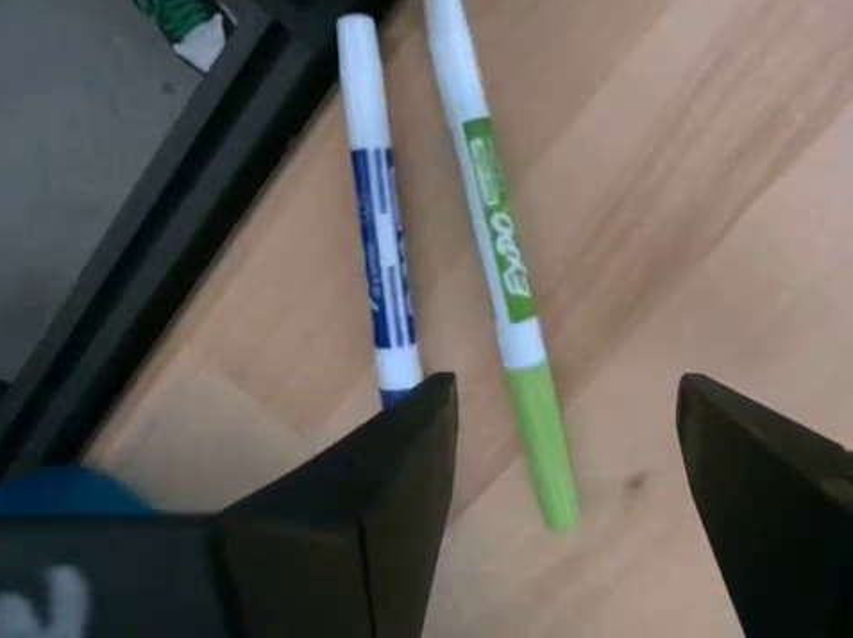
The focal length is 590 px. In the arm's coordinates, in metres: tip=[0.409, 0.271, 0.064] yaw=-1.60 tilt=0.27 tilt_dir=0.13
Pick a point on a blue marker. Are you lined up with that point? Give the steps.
Blue marker: pixel (378, 245)
Going straight down, the gripper lands at: (559, 375)
Error right in the picture ≈ -0.045 m
Error up in the picture ≈ 0.033 m
Picture right, in the arm's axes = (cos(yaw), sin(yaw)) = (cos(-1.60), sin(-1.60)) = (-0.029, -1.000)
Picture up, in the arm's axes = (-sin(yaw), cos(yaw)) = (1.000, -0.029)
Move = error right × picture right + error up × picture up = -0.045 × (-0.029, -1.000) + 0.033 × (1.000, -0.029) = (0.034, 0.044) m
Goal = tip + move = (0.409, 0.271) + (0.034, 0.044) = (0.443, 0.315) m
Distance to move = √(0.034² + 0.044²) = 0.056 m
Lined up (within 0.02 m)? 0.056 ≥ 0.02, so no
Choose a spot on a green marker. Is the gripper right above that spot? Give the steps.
Green marker: pixel (501, 272)
Going straight down, the gripper lands at: (559, 375)
Error right in the picture ≈ -0.015 m
Error up in the picture ≈ 0.027 m
Picture right, in the arm's axes = (cos(yaw), sin(yaw)) = (cos(-1.60), sin(-1.60)) = (-0.029, -1.000)
Picture up, in the arm's axes = (-sin(yaw), cos(yaw)) = (1.000, -0.029)
Move = error right × picture right + error up × picture up = -0.015 × (-0.029, -1.000) + 0.027 × (1.000, -0.029) = (0.027, 0.014) m
Goal = tip + move = (0.409, 0.271) + (0.027, 0.014) = (0.436, 0.285) m
Distance to move = √(0.027² + 0.014²) = 0.030 m
Lined up (within 0.02 m)? 0.030 ≥ 0.02, so no
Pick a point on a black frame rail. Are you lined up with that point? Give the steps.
Black frame rail: pixel (151, 263)
Going straight down, the gripper lands at: (559, 375)
Error right in the picture ≈ -0.108 m
Error up in the picture ≈ 0.029 m
Picture right, in the arm's axes = (cos(yaw), sin(yaw)) = (cos(-1.60), sin(-1.60)) = (-0.029, -1.000)
Picture up, in the arm's axes = (-sin(yaw), cos(yaw)) = (1.000, -0.029)
Move = error right × picture right + error up × picture up = -0.108 × (-0.029, -1.000) + 0.029 × (1.000, -0.029) = (0.032, 0.107) m
Goal = tip + move = (0.409, 0.271) + (0.032, 0.107) = (0.441, 0.378) m
Distance to move = √(0.032² + 0.107²) = 0.112 m
Lined up (within 0.02 m)? 0.112 ≥ 0.02, so no
